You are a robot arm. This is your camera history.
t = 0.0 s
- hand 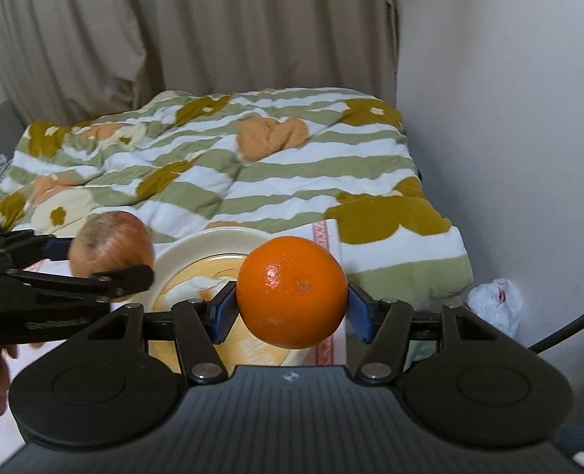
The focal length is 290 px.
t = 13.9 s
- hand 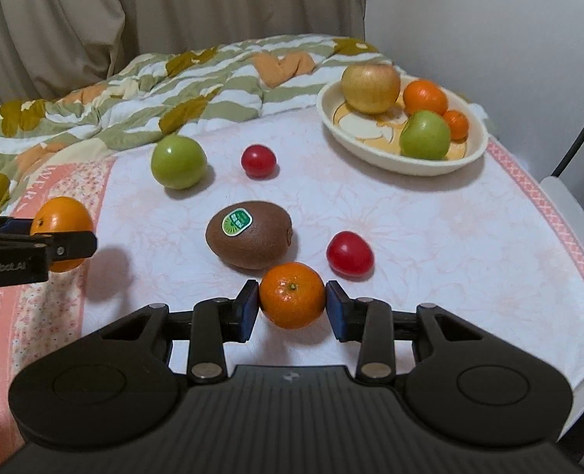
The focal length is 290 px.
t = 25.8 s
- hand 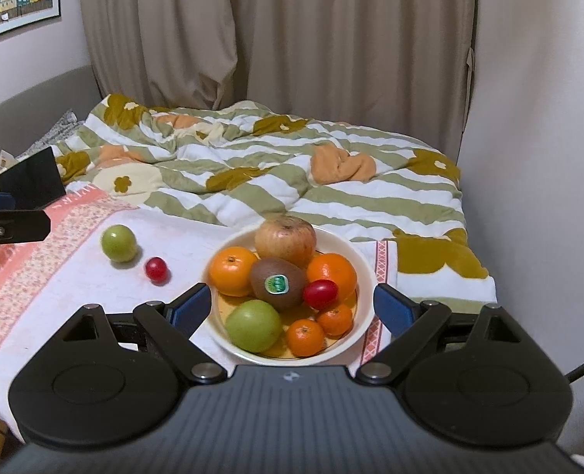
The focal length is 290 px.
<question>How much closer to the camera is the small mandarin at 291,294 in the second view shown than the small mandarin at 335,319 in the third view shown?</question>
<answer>148 millimetres.</answer>
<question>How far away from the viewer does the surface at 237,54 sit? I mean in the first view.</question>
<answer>1109 millimetres.</answer>
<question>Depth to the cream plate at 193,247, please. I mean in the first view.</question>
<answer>324 millimetres.</answer>
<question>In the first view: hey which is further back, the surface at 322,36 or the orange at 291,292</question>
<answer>The surface at 322,36.</answer>
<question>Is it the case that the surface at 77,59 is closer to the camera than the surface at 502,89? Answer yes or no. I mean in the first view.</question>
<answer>No.</answer>
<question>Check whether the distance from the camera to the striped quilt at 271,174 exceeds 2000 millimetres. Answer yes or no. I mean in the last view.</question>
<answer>No.</answer>
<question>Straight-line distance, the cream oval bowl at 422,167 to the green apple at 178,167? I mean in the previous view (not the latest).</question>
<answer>218 millimetres.</answer>
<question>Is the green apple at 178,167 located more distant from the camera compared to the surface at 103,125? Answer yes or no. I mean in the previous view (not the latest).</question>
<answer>No.</answer>
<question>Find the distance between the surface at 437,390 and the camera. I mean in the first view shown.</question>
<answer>48 millimetres.</answer>
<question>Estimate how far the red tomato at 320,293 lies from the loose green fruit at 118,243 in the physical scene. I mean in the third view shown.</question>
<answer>276 millimetres.</answer>
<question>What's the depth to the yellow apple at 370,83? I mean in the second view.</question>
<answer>279 millimetres.</answer>
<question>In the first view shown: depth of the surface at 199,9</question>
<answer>919 millimetres.</answer>
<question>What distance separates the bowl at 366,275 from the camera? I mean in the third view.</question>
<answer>326 millimetres.</answer>
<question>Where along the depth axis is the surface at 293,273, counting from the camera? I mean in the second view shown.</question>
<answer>138 millimetres.</answer>
